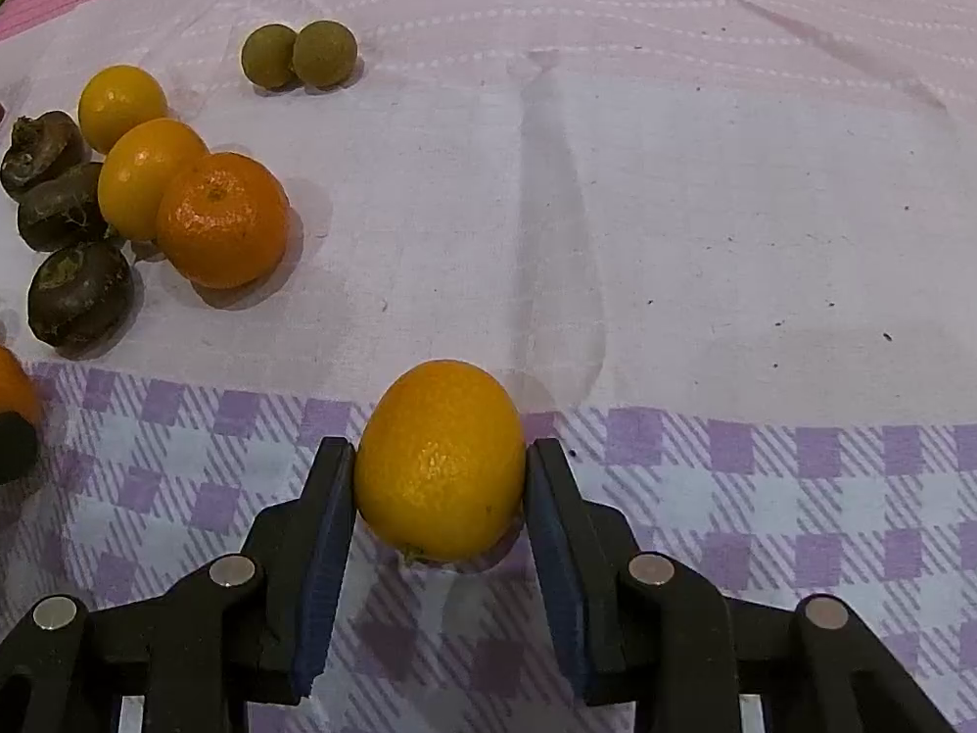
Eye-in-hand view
Query: Would the part of the cloth at [814, 196] be in the half of this photo touching the neighbouring image if the neighbour went on the left?
Result: No.
Query: Is the cloth at [814, 196] neither right of the centre nor in the exact middle of the photo?
Result: No.
